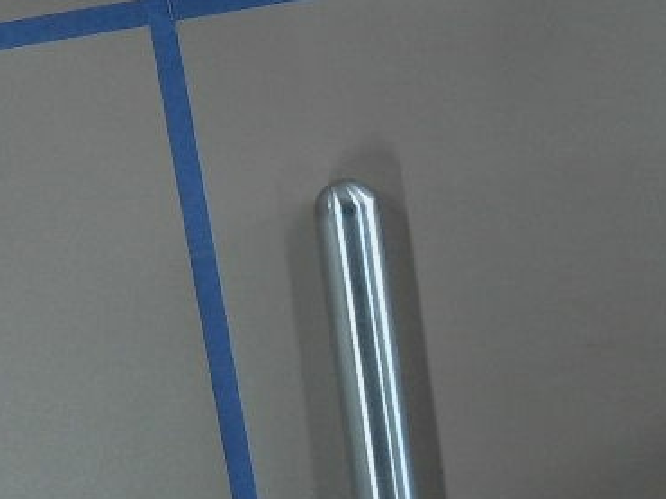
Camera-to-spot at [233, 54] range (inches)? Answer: Looking through the camera, the spot at [233, 54] is about 12.0 in away.
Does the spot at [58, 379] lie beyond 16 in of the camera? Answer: No.
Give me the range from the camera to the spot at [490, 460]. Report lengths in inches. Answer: The depth of the spot at [490, 460] is 13.2 in.
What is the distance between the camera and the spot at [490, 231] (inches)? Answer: The distance between the lens and the spot at [490, 231] is 12.6 in.
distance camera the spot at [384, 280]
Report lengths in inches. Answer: The spot at [384, 280] appears at a camera distance of 12.1 in.
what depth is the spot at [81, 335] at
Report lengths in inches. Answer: In camera coordinates, the spot at [81, 335] has a depth of 12.5 in.
